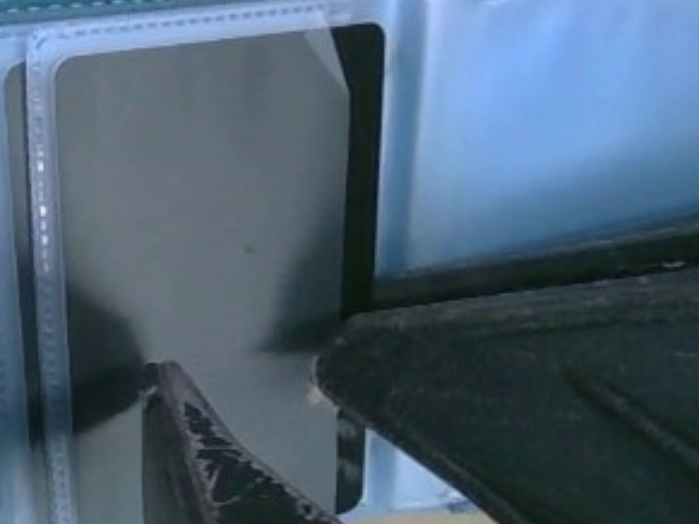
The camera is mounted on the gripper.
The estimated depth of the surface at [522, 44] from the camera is 176 millimeters.
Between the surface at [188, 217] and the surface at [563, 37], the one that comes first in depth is the surface at [188, 217].
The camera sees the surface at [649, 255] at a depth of 169 millimeters.
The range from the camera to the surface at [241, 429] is 171 millimeters.
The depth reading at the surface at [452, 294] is 174 millimeters.
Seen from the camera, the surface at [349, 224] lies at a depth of 170 millimeters.
